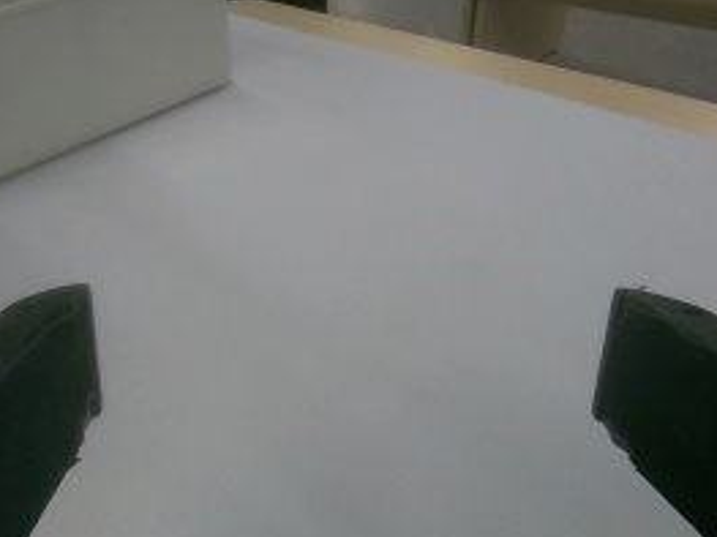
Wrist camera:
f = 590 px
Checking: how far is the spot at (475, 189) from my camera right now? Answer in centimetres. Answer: Somewhere near 33.2cm.
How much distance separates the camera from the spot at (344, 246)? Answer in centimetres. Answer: I'd estimate 29.6cm.
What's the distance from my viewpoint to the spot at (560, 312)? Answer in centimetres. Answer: Around 26.1cm.
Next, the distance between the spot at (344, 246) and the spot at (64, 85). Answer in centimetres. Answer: Roughly 20.4cm in a straight line.
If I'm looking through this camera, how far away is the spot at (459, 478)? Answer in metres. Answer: The depth is 0.201m.
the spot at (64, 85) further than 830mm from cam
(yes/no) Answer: No
